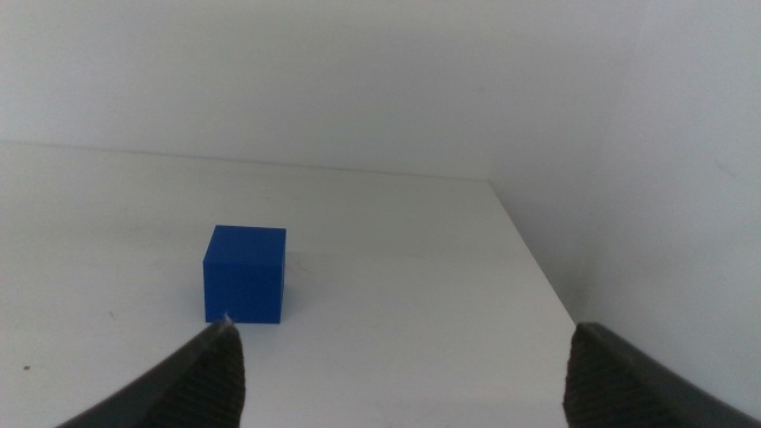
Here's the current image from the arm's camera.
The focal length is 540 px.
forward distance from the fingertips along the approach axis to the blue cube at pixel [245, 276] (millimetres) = 226
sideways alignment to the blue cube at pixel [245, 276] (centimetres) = left: 9.7
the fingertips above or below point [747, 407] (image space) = above
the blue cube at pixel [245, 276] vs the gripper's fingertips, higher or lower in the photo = higher
